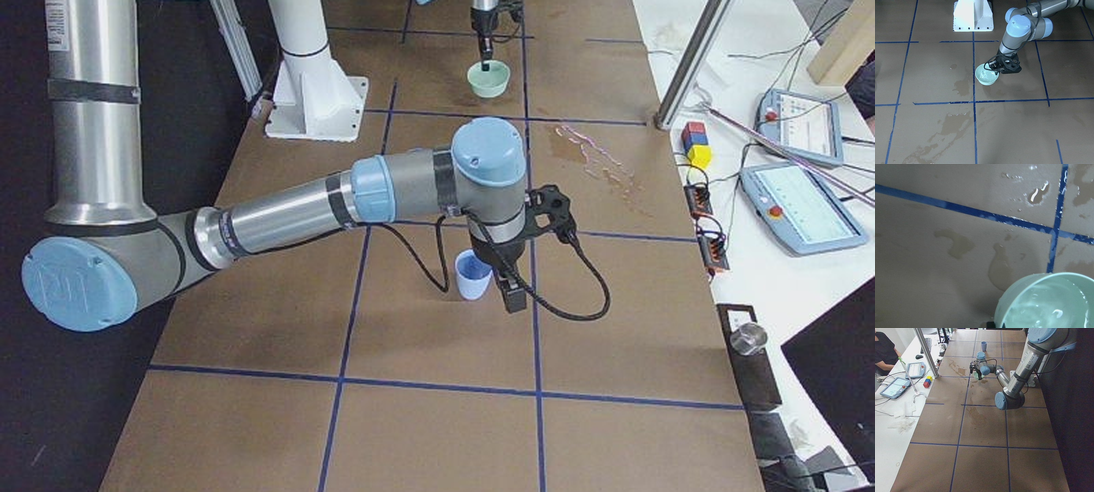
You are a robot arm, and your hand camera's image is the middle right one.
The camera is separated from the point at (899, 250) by 19.6cm.
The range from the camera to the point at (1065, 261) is 23.5cm.
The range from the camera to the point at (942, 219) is 20.5cm.
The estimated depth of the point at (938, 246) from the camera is 20.4cm.
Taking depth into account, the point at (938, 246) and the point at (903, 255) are 4.3cm apart.
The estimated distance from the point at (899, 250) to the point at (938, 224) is 5.6cm.
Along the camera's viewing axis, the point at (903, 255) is 19.6cm out.
